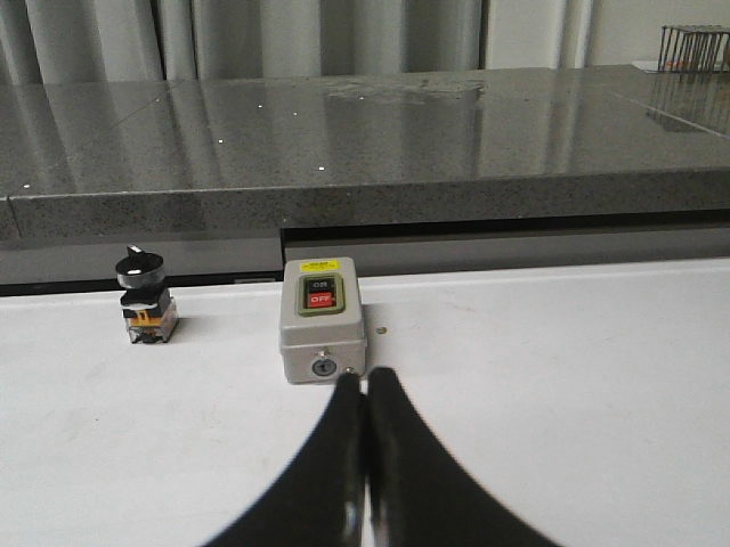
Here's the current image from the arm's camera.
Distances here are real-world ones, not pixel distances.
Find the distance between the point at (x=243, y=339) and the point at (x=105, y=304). 0.145 m
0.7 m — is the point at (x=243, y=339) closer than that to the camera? Yep
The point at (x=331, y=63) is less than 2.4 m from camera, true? Yep
